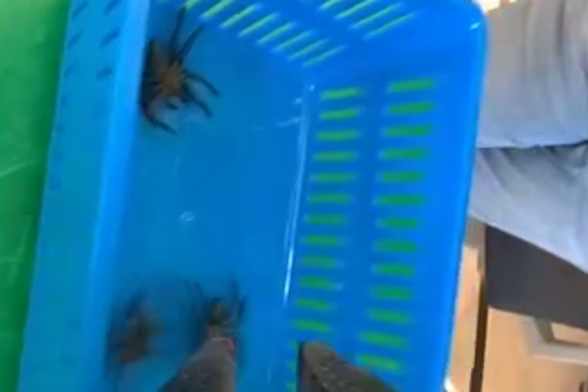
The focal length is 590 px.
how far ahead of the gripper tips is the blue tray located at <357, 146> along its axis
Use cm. 8.5 centimetres ahead.
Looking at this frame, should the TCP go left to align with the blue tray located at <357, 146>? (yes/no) No.
